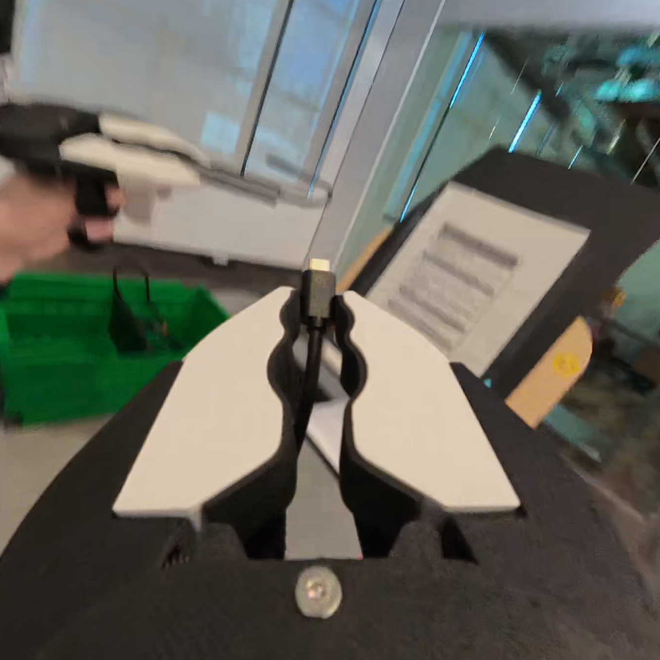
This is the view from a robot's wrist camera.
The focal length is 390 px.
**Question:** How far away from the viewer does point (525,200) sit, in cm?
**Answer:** 52.5 centimetres, roughly.

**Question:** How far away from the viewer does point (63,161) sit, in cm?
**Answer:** Approximately 25.7 centimetres.

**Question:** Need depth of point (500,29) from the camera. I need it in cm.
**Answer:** The camera is 282.3 centimetres from point (500,29).

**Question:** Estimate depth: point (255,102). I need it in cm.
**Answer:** About 299.2 centimetres from the camera.

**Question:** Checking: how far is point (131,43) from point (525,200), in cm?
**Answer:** I'd say 286.2 centimetres.

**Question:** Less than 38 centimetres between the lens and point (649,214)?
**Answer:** Nope.

